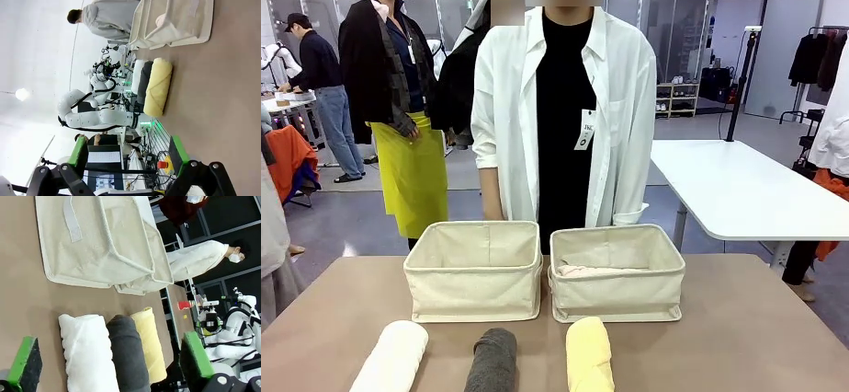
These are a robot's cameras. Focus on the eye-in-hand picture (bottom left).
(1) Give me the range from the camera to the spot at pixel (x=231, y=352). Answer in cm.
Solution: approximately 202.8 cm
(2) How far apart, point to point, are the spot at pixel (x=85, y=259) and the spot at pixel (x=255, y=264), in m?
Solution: approximately 3.957 m
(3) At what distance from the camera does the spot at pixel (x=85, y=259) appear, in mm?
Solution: approximately 418 mm
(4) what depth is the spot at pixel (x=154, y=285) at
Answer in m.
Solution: approximately 0.821 m
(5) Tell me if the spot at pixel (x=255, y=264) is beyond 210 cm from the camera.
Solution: yes
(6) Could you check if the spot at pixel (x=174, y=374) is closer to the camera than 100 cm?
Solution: no
